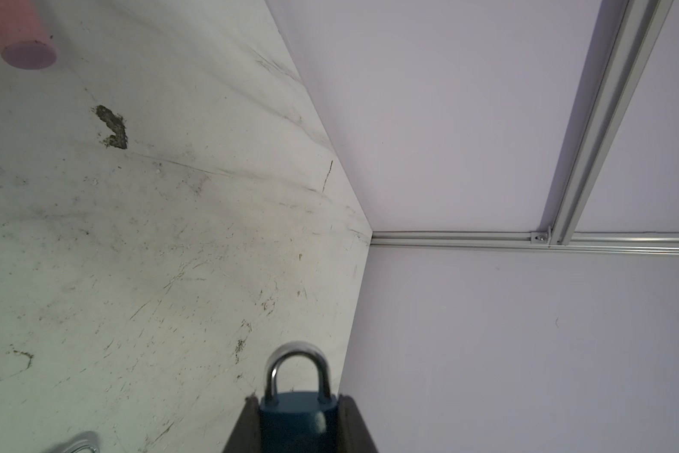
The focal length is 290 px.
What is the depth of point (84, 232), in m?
0.219
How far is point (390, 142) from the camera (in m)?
0.540
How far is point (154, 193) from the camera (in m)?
0.264
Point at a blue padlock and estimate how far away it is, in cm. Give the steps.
Pixel: (298, 416)
Edge pixels: (259, 415), (337, 415)
Size in pixels = 337 - 259 = 78 px
Real size: about 2.2 cm
Distance from the camera = focal length * real size / size in pixels = 290 * 2.2 / 78 = 8.2 cm
